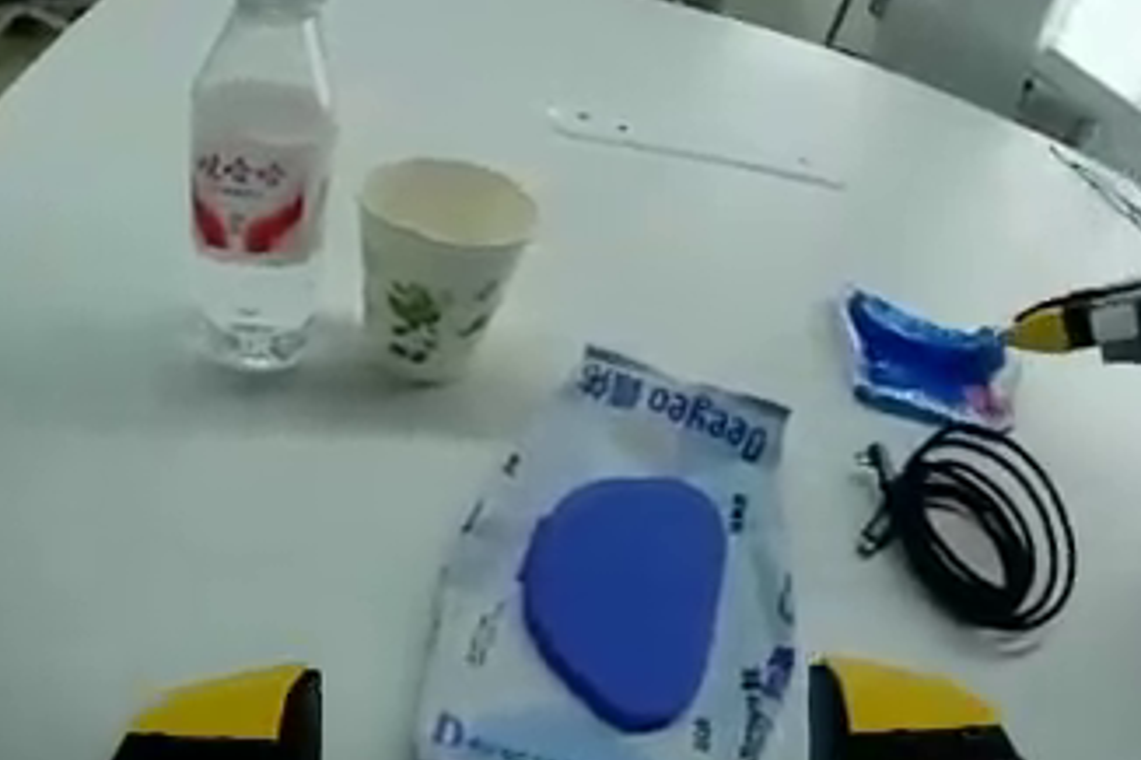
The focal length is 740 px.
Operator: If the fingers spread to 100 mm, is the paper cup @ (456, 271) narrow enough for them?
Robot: yes
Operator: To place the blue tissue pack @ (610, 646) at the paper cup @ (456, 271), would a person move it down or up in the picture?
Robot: up
